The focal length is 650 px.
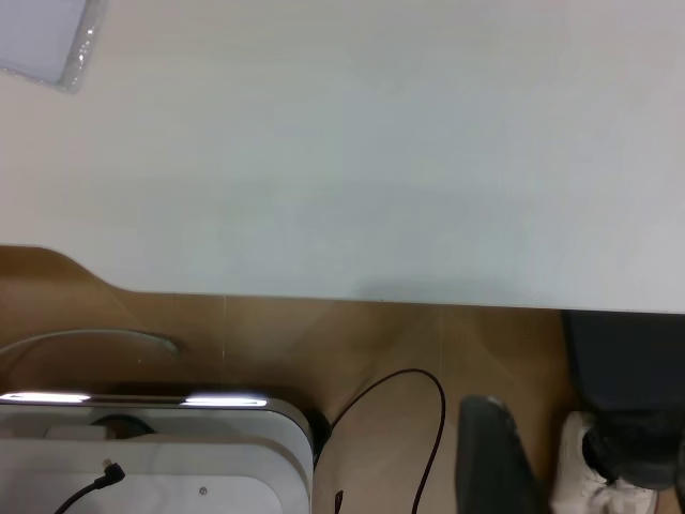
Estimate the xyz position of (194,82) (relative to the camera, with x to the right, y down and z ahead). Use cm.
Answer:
(-8.6, -10.9, 39.7)

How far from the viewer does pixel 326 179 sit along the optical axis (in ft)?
1.314

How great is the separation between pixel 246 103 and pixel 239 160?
3.5cm

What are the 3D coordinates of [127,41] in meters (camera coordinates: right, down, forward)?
(-0.126, -0.133, 0.395)

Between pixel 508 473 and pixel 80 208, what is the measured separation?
35.4cm

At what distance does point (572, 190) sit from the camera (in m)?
0.406

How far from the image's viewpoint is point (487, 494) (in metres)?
0.091

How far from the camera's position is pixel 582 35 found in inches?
15.96

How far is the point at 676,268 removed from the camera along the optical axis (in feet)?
1.348

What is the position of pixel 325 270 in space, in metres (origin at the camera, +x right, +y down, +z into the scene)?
(-0.007, 0.005, 0.402)

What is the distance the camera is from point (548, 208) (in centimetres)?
40.7

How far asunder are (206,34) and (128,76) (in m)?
0.053

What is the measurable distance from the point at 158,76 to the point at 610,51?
277 millimetres

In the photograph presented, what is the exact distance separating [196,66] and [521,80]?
0.654 ft

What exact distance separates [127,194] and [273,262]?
0.097 meters

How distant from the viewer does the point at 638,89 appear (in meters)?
0.406

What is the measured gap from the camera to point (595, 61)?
15.98 inches

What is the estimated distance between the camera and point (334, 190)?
401 millimetres
